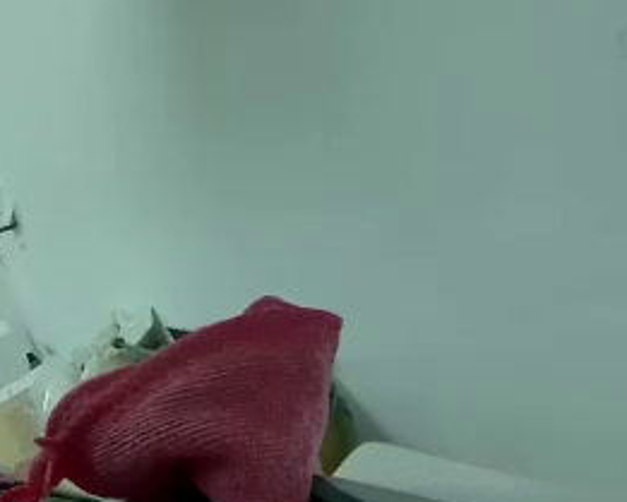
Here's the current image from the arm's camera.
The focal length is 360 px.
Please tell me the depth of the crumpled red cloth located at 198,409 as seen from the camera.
7.7 cm, roughly.
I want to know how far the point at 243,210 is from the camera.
About 34.5 cm from the camera.
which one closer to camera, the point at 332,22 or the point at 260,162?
The point at 332,22 is closest.
